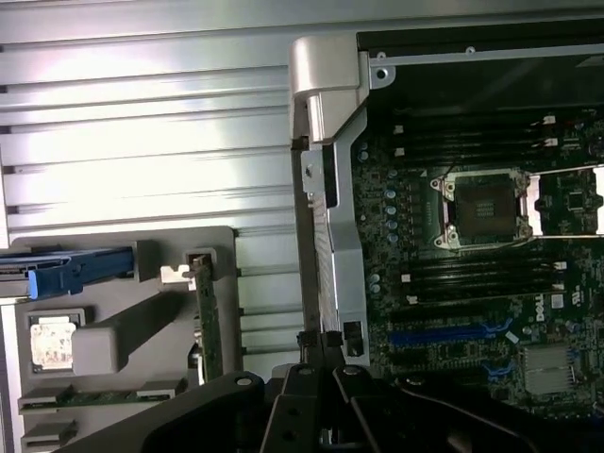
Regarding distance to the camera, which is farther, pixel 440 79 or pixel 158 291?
pixel 158 291

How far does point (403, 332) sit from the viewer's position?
1.164 feet

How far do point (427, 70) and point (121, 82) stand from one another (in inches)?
11.73

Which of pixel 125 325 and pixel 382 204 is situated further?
pixel 382 204

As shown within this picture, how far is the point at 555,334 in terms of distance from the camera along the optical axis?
0.359 m

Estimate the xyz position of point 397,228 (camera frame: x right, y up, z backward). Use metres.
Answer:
(0.092, 0.002, -0.353)

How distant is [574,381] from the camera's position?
0.358m

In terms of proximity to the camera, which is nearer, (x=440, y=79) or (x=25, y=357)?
(x=440, y=79)

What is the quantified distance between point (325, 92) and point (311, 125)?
0.064ft

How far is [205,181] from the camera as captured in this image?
1.210ft

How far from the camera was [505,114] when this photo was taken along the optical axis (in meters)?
0.350

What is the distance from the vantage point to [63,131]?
366 mm

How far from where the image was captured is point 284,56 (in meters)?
0.365

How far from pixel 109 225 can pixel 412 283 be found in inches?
11.91

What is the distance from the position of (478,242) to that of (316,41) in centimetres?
25.0

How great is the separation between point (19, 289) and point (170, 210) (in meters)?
0.167

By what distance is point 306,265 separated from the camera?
0.355 metres

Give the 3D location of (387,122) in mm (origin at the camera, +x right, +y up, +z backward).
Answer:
(81, 102, -347)

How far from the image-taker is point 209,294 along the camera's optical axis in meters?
0.311

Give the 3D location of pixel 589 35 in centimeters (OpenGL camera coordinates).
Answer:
(16.0, 10.9, -20.4)
